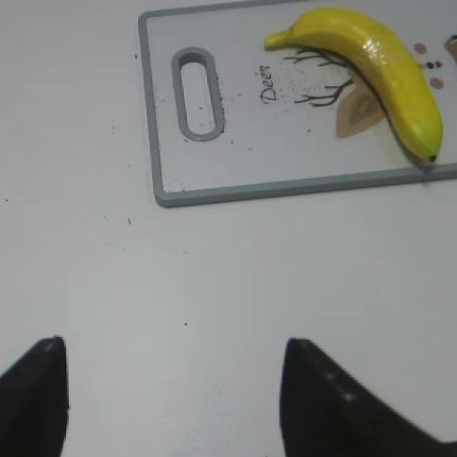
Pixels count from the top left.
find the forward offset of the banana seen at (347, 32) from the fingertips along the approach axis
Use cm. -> approx. 38.8 cm
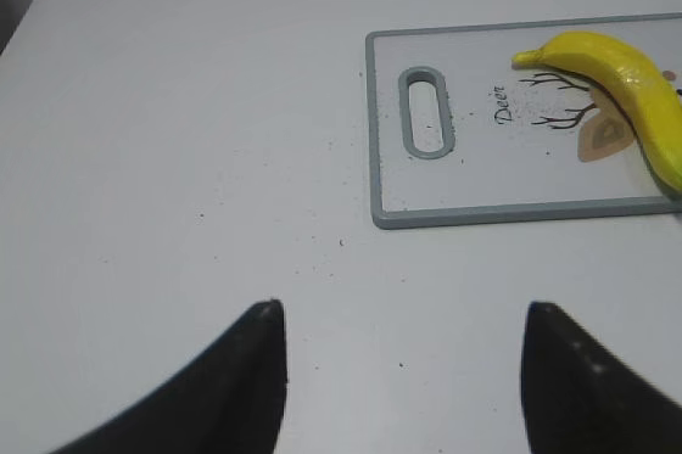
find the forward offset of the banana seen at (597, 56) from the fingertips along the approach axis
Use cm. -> approx. 38.3 cm
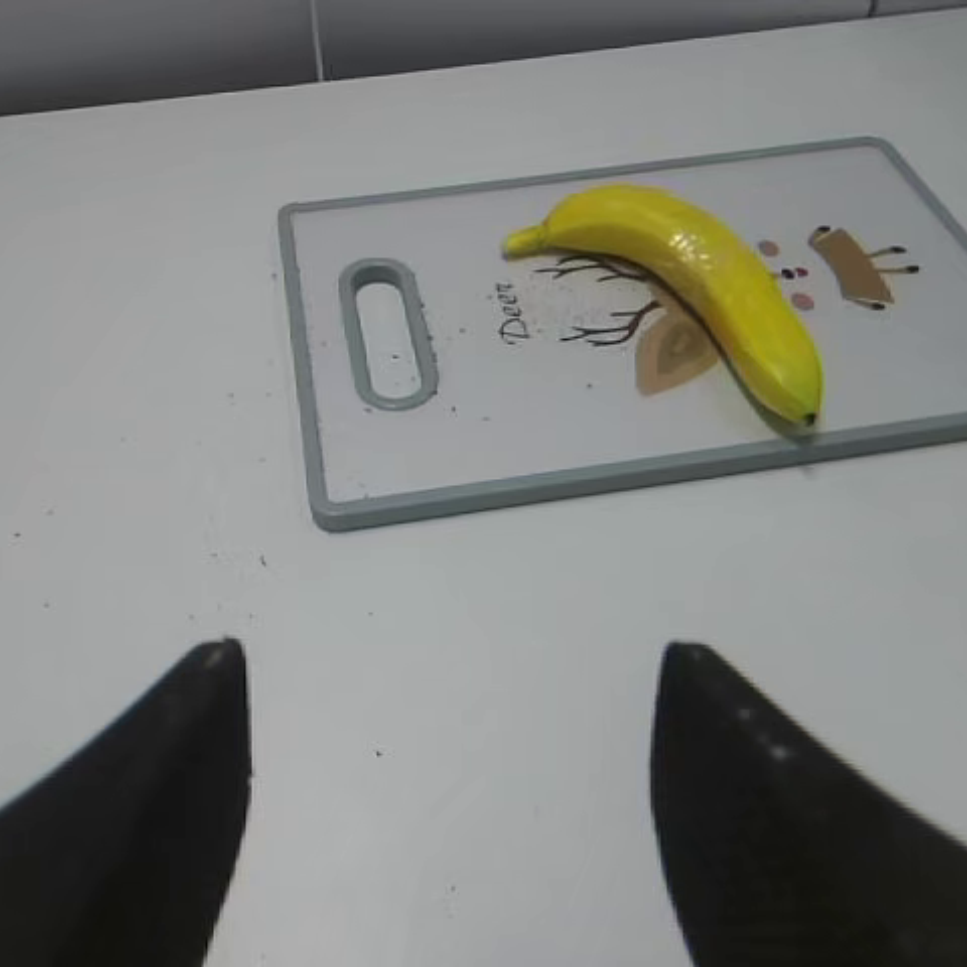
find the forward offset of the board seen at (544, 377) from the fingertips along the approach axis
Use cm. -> approx. 34.7 cm
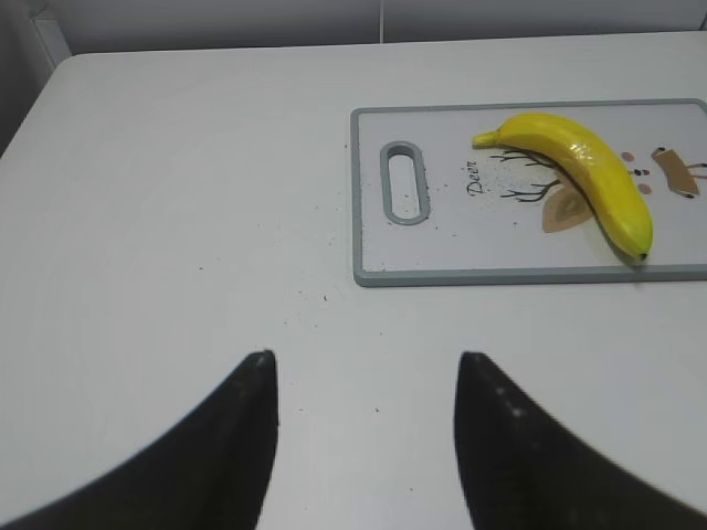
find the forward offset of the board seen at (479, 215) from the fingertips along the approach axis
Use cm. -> approx. 33.8 cm
